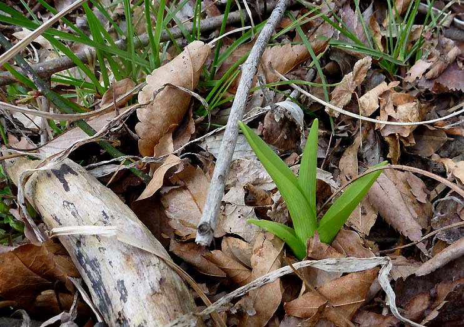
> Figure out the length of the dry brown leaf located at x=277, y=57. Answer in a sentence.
The overall length of the dry brown leaf located at x=277, y=57 works out to 10.3 cm.
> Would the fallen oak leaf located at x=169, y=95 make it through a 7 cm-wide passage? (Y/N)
Y
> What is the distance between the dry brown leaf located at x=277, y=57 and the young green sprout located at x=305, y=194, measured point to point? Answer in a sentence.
The Euclidean distance from the dry brown leaf located at x=277, y=57 to the young green sprout located at x=305, y=194 measures 16.5 cm.
